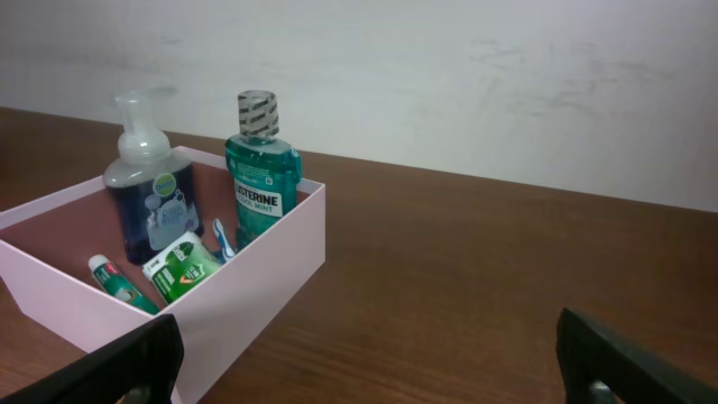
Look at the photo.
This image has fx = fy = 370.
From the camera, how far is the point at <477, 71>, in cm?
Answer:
53.3 centimetres
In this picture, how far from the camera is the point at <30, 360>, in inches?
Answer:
10.9 inches
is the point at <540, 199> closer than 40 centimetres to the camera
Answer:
No
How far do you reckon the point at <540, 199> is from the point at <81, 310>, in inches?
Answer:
21.9 inches
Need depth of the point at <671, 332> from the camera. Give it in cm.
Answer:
32.3 centimetres
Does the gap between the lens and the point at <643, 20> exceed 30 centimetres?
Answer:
Yes
